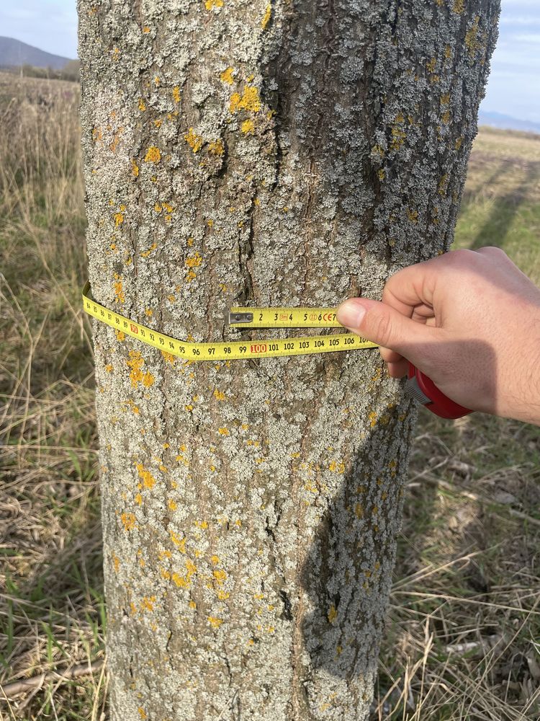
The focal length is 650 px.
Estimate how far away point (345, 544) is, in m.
0.49
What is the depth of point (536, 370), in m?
0.41
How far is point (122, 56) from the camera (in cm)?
39.0
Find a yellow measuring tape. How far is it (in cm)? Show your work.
Location: (240, 321)
Edges: (83, 306), (376, 345)
Span in the image = √((376 − 83)² + (345 − 306)²) = 296 px
True span ≈ 19.4 cm
Depth = focal length × true span ÷ span in the image = 650 × 19.4 ÷ 296 = 42.6 cm
